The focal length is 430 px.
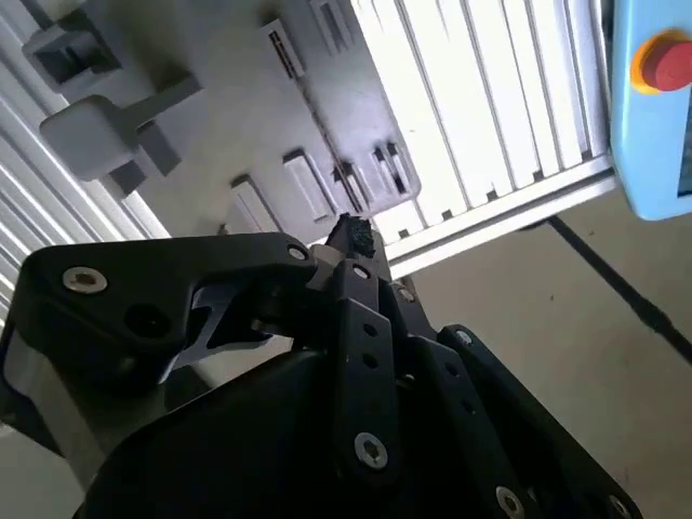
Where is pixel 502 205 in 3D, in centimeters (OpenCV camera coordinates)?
(13.3, -4.5, 36.1)

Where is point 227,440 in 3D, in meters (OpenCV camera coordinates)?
(-0.017, 0.026, 0.062)

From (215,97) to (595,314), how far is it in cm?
149.7

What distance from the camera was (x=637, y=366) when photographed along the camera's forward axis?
1557mm

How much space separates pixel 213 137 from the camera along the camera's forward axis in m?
0.316

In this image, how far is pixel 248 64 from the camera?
11.48 inches

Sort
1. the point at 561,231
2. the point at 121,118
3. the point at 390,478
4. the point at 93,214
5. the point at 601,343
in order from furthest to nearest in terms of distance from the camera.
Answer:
the point at 601,343 > the point at 561,231 > the point at 93,214 > the point at 121,118 > the point at 390,478

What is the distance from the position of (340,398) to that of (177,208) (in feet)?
1.025

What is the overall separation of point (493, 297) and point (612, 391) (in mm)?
715

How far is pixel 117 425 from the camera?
6.3 cm

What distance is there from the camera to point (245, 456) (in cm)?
6.1

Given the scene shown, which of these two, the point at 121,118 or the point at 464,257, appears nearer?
the point at 121,118

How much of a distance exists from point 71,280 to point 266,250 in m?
0.044

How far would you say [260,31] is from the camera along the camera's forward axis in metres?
0.282

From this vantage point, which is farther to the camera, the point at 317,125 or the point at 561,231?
the point at 561,231

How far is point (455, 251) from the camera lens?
1.247 ft

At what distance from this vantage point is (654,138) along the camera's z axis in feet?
0.990

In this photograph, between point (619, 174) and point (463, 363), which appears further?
point (619, 174)

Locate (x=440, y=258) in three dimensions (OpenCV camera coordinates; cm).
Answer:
(8.6, 0.0, 38.4)

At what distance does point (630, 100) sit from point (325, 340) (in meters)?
0.304

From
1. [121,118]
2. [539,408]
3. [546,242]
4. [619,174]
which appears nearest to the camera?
[539,408]

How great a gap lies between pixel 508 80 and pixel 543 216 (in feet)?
0.396

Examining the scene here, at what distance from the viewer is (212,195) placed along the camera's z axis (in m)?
0.339
